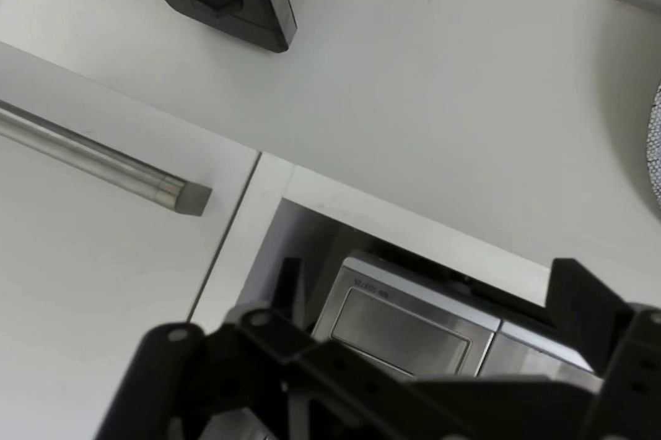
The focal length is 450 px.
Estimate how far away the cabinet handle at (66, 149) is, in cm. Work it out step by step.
Physical span ≈ 1.5 cm
Edges: (62, 161), (74, 132)
Span in the image = √((74 - 62)² + (161 - 132)²) = 31 px
Depth = focal length × physical span / span in the image = 450 × 1.5 / 31 = 21.8 cm
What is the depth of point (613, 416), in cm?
7.3
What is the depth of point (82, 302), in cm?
24.1
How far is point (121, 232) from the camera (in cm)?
24.1
